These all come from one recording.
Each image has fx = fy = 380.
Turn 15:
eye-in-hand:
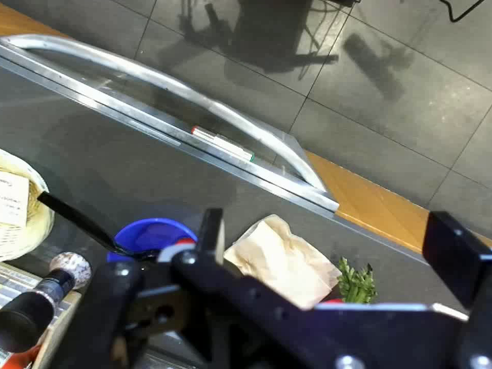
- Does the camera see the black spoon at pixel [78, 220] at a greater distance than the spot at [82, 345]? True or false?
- True.
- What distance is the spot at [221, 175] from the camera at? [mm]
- 531 millimetres.
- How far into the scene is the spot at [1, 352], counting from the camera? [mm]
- Estimated at 476 millimetres.
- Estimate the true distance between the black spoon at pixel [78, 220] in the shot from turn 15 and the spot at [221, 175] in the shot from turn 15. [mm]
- ~198 millimetres
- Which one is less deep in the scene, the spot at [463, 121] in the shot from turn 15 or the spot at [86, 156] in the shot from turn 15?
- the spot at [86, 156] in the shot from turn 15
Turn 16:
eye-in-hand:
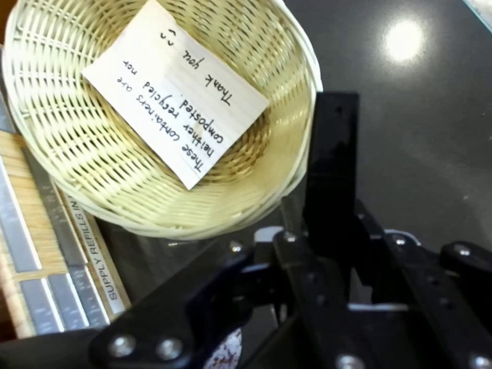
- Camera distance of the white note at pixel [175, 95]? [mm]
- Estimated at 262 millimetres.
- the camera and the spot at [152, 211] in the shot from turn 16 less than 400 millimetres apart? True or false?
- True.
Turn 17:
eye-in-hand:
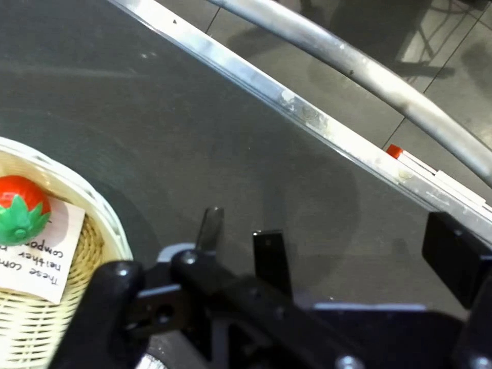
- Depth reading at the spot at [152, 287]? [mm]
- That's 109 millimetres.
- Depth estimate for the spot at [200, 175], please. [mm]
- The depth is 268 millimetres.
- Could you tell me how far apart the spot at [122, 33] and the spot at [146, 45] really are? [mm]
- Straight line: 17 millimetres.
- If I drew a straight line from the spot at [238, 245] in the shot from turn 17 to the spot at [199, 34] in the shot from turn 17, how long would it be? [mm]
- ~160 millimetres
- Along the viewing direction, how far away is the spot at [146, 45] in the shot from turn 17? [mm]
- It's roughly 248 millimetres from the lens.
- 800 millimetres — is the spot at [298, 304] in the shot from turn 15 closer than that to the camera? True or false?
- True.
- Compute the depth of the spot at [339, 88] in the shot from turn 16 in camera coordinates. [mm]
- About 240 millimetres.
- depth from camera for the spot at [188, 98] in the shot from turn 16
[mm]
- Depth: 258 millimetres.
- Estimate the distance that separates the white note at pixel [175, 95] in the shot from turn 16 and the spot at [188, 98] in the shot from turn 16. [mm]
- Just about 11 millimetres.
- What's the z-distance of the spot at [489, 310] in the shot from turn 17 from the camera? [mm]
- About 83 millimetres from the camera.
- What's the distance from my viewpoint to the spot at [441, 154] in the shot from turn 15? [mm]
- 1405 millimetres from the camera.
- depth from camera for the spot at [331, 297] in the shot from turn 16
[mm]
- 88 millimetres or so.
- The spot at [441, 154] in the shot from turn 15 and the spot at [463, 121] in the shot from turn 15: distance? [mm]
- Just about 141 millimetres.
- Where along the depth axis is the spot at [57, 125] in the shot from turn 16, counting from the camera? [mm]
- About 251 millimetres from the camera.
